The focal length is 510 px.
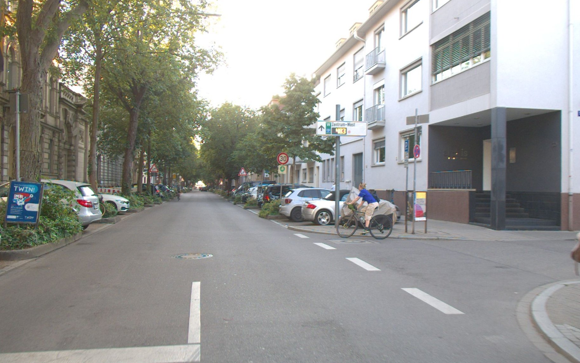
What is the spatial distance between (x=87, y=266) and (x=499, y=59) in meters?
14.7

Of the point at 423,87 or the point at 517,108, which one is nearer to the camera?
the point at 517,108

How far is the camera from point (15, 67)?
27.8m

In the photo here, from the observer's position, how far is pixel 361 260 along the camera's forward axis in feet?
34.1

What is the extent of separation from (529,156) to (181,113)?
23.0 meters

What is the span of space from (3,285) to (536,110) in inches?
663

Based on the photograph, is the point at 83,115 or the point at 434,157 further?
the point at 83,115

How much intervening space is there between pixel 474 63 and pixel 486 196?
16.8 feet

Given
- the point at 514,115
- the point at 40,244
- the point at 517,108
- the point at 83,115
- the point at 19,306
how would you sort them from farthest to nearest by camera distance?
the point at 83,115
the point at 514,115
the point at 517,108
the point at 40,244
the point at 19,306

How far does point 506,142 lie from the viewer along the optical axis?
17.6 m

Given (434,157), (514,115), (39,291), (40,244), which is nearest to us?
(39,291)

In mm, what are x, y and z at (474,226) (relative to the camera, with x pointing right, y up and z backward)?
(6777, -1568, -18843)

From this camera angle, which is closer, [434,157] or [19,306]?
[19,306]

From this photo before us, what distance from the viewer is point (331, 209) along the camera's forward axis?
19923mm

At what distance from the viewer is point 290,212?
22.3 m

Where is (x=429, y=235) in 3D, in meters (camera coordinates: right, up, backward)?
(4.31, -1.59, -15.89)

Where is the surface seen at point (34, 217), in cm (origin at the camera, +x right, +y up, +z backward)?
(-556, -76, -1126)

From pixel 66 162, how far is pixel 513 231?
108 feet

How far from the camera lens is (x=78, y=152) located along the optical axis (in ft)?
133

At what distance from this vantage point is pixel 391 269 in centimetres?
944

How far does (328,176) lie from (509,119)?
71.5ft

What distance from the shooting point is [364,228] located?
15169 millimetres

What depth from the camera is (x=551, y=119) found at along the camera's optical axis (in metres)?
18.6
